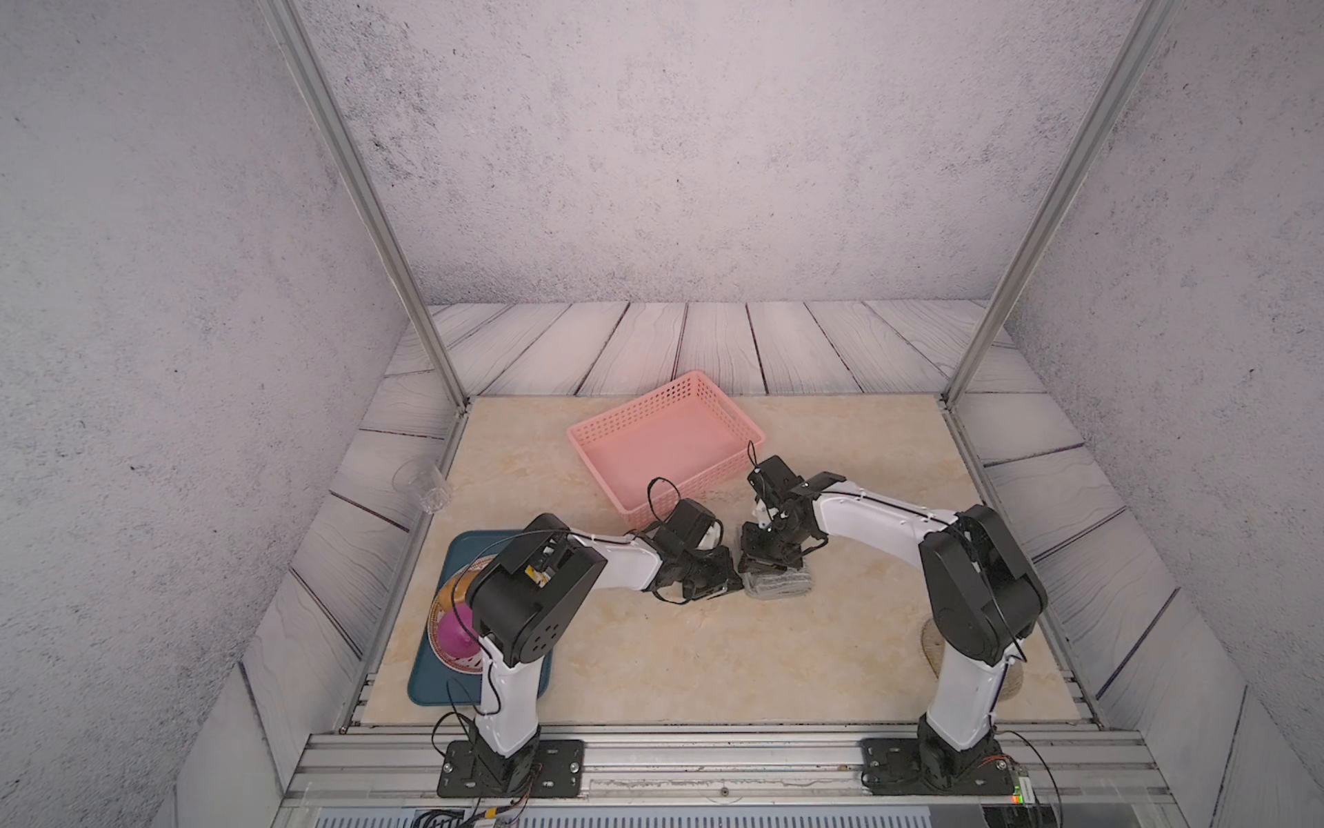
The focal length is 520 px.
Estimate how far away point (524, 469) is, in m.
1.112
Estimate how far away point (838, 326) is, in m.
1.127
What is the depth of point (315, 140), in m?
0.795
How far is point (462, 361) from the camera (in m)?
1.194
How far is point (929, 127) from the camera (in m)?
0.840
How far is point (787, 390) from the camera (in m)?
1.263
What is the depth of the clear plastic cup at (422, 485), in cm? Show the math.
Endpoints: (401, 463), (444, 507)
Actual size ≈ 11.9 cm
Size in the image = √((444 - 401)² + (507 - 463)²) = 62 px
Distance = focal length · actual size / size in the image = 520 · 11.9 / 62 = 99.8 cm
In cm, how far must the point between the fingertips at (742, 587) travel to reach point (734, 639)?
9.1
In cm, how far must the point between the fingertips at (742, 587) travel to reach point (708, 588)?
10.2
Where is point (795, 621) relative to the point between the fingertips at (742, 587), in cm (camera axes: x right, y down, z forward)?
8.7, 4.9, -3.1
